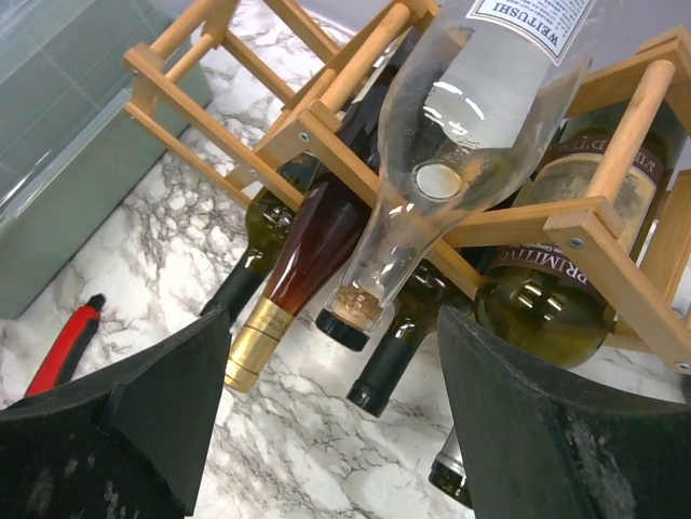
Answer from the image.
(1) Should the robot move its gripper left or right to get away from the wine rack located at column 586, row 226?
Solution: Left
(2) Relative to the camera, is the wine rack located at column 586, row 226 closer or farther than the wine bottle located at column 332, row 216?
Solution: Closer
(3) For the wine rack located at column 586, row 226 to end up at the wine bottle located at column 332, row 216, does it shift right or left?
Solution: Left
